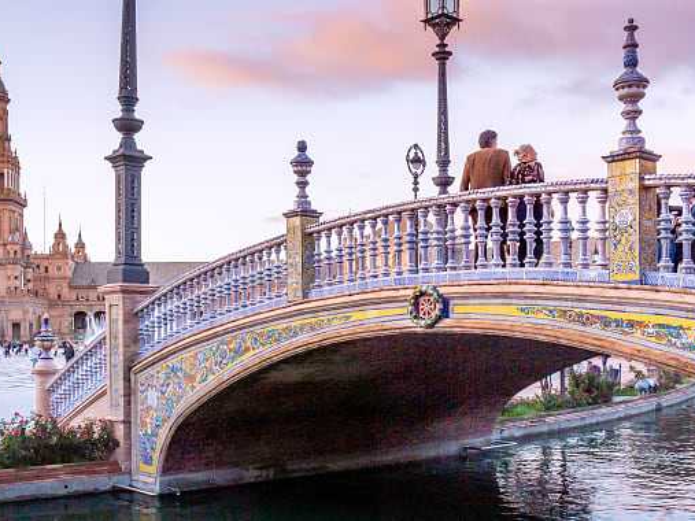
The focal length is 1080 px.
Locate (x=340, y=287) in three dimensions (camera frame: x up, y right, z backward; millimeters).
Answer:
(-297, -77, -11985)

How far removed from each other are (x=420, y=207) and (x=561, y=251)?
1.96m

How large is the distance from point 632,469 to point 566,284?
866 centimetres

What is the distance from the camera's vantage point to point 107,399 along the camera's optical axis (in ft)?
51.6

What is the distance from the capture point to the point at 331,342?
1204 centimetres

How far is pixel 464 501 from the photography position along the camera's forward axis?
15.1 meters

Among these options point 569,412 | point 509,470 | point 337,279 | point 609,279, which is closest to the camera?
point 609,279

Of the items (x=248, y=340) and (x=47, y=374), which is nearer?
(x=248, y=340)

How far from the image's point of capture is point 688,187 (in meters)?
8.38

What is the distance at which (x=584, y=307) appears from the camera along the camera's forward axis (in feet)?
30.2

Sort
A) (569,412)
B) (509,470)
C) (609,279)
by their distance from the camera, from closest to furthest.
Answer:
(609,279) → (509,470) → (569,412)

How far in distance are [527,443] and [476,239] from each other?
10.8 metres

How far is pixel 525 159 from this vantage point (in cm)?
1123

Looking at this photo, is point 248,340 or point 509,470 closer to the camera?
point 248,340

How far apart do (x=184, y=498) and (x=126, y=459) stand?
3.63 ft

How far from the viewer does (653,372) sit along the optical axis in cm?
3354

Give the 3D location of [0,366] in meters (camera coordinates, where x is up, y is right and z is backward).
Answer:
(-5.25, -17.15, -53.05)

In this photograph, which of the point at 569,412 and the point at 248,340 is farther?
the point at 569,412

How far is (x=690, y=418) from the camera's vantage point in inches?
968

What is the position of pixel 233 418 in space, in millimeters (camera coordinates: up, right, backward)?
(-2246, -1614, -15284)

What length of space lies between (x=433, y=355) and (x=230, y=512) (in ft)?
11.2

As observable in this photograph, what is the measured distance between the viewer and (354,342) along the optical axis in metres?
12.4

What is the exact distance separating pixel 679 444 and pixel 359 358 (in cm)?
883
